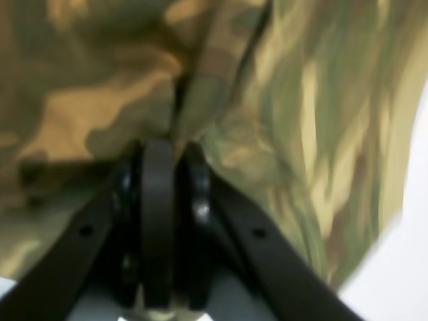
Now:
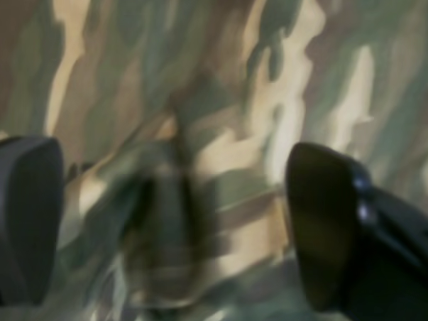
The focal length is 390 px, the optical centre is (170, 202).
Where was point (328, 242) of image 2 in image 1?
on the gripper
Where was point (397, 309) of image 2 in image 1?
on the gripper
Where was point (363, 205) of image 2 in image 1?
on the gripper
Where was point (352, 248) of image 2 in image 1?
on the gripper
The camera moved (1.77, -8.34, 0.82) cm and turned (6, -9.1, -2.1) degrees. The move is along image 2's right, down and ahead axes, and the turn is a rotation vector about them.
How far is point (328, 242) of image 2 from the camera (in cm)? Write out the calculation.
In image 1: it moves with the camera, so can't triangulate
Estimated depth ≈ 8.0 cm
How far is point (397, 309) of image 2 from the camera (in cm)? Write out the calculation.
In image 1: it moves with the camera, so can't triangulate
Estimated depth ≈ 6.6 cm
